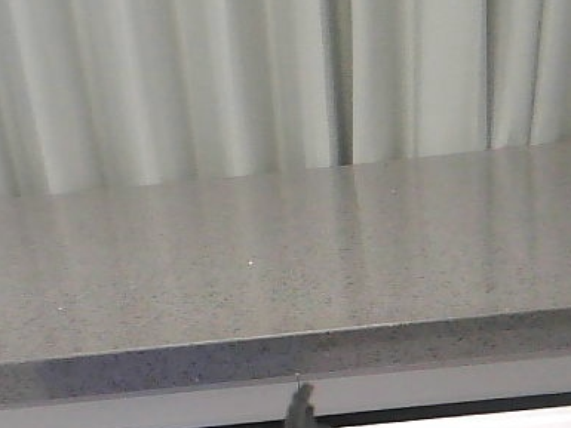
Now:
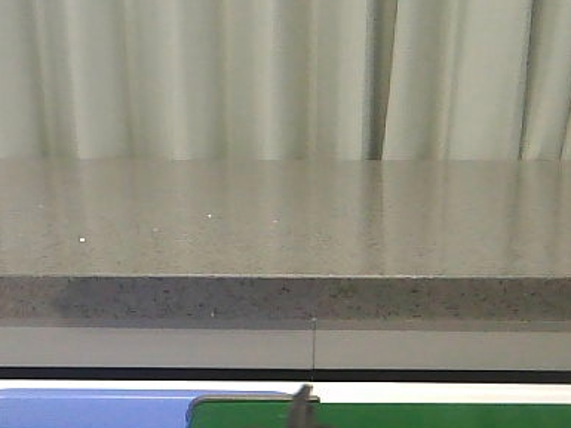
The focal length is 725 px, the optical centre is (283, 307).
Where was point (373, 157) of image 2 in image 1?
[343, 161]
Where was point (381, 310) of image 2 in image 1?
[362, 358]
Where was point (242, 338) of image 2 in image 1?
[229, 398]
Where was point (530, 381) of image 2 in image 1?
[514, 409]
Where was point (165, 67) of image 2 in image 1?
[125, 94]
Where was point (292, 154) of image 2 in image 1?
[263, 167]
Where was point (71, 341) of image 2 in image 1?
[62, 418]
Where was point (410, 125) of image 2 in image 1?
[377, 125]
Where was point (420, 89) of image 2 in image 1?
[383, 89]
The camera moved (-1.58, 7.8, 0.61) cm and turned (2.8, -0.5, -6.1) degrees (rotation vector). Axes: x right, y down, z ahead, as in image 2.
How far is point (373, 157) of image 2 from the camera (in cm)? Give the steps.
Match in image 1: (343, 161)
Lens distortion: small
With the camera's turn undone = (343, 161) rotated by (-2.8, 0.5, 6.1) degrees = (362, 205)
Shift in y = 205 − 157 = 48 px
Pixels from centre = 205 − 307 = -102 px
Depth = (focal length × move down − pixels from centre × move ahead) / shift = (725 × 7.8 − (-102) × 0.61) / 48 = (5655 − (-62.22)) / 48 = 5717.22 / 48 = 119.1 cm
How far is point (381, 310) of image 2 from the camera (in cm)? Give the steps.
Match in image 1: (362, 358)
Lens distortion: small
With the camera's turn undone = (362, 358) rotated by (-2.8, 0.5, 6.1) degrees = (361, 402)
Shift in y = 402 − 310 = 92 px
Pixels from centre = 402 − 307 = 95 px
Depth = (focal length × move down − pixels from centre × move ahead) / shift = (725 × 7.8 − 95 × 0.61) / 92 = (5655 − 57.95) / 92 = 5597.05 / 92 = 60.8 cm
